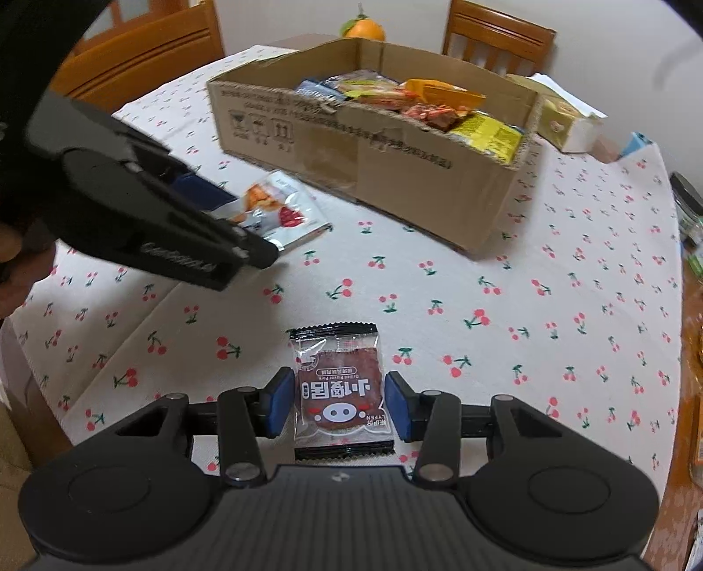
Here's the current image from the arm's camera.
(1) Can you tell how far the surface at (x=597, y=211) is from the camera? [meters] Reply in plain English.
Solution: The estimated depth of the surface at (x=597, y=211) from the camera is 0.266 m.
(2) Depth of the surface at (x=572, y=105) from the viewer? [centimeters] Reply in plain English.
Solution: The surface at (x=572, y=105) lies at roughly 29.9 cm from the camera.
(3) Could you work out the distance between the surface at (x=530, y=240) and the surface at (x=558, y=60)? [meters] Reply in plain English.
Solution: Between the surface at (x=530, y=240) and the surface at (x=558, y=60), the distance is 1.118 m.
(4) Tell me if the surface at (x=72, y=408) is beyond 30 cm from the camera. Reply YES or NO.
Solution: NO.
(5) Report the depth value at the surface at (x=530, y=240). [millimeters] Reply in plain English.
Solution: The z-distance from the camera to the surface at (x=530, y=240) is 230 mm.
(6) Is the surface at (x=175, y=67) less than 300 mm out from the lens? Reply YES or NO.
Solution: NO.
